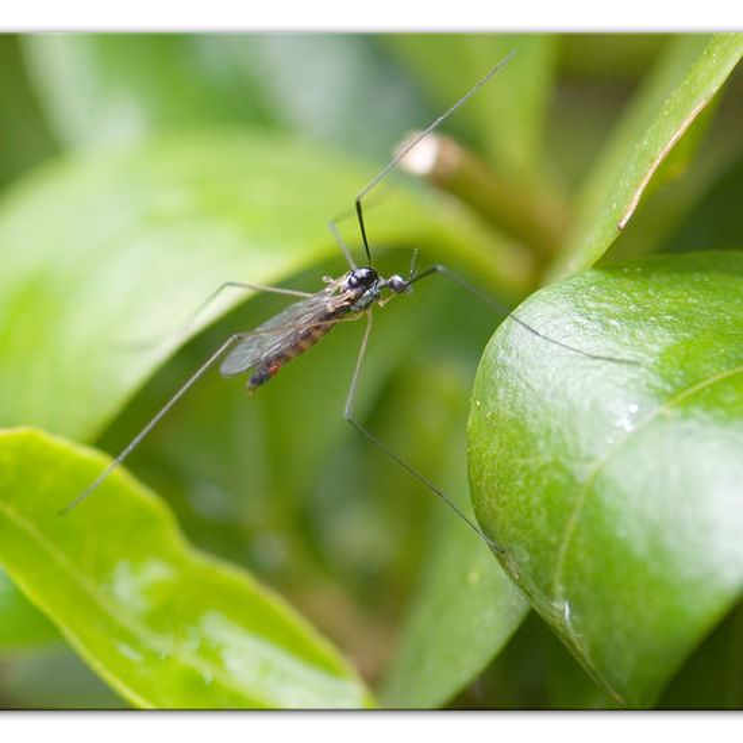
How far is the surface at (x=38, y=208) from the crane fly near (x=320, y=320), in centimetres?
Around 1.9 cm, point to point.
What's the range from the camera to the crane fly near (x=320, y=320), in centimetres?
Estimated at 9.6 cm.
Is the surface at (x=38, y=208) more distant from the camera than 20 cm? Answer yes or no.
No
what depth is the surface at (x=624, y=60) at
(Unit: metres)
About 0.120 m from the camera.
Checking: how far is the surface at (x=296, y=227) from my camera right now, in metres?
Around 0.093 m.
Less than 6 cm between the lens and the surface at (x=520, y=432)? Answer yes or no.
No
